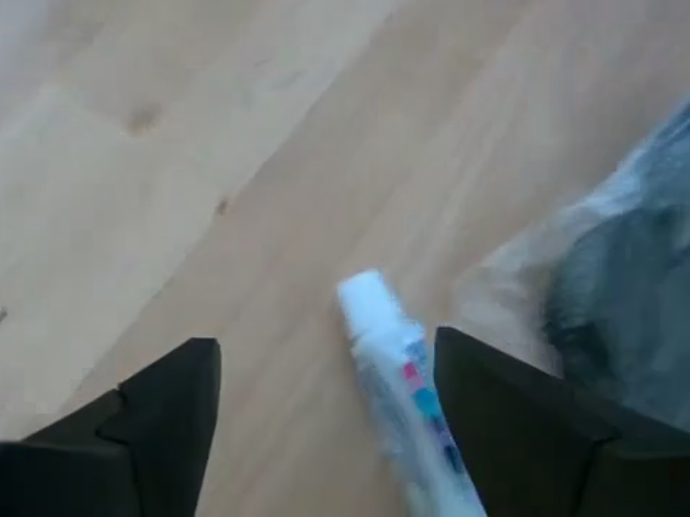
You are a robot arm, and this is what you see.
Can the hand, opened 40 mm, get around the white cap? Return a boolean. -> True
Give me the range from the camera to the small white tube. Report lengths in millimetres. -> I'd estimate 137 mm.
